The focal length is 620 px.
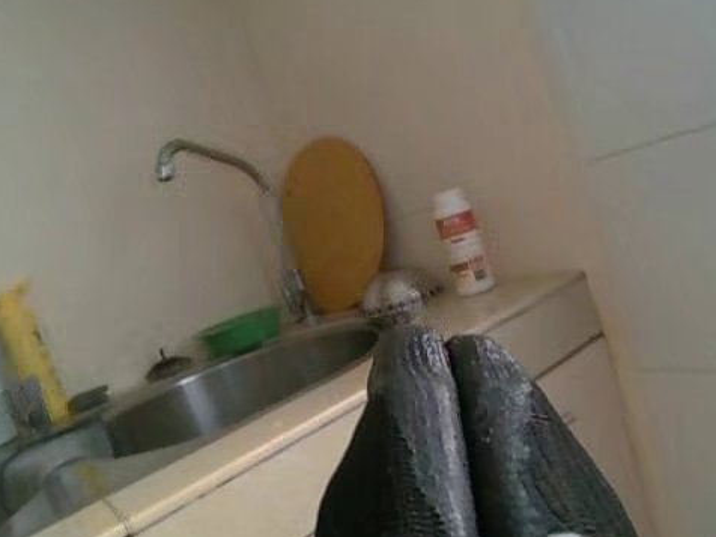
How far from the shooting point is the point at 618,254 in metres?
0.699

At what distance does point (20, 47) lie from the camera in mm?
945

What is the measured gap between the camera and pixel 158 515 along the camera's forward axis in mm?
405

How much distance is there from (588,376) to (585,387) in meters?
0.017

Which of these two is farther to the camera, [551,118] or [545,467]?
[551,118]

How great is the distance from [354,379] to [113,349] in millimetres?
549

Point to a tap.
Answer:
(209, 154)

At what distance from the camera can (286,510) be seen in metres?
0.456

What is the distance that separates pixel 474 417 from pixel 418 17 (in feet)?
2.765

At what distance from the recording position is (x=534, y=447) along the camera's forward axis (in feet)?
0.210

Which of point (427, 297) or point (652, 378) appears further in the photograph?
point (427, 297)

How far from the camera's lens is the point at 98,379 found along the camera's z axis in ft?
3.107

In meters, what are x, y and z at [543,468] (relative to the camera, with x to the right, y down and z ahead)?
(0.019, 0.021, 0.062)

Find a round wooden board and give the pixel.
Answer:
(334, 226)

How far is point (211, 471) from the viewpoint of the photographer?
1.444 ft

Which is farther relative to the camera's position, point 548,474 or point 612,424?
point 612,424

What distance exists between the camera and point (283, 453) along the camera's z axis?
1.511 ft

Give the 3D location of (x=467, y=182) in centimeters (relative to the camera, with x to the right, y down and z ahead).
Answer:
(15.1, -11.7, 84.0)

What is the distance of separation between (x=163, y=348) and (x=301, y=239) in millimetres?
286
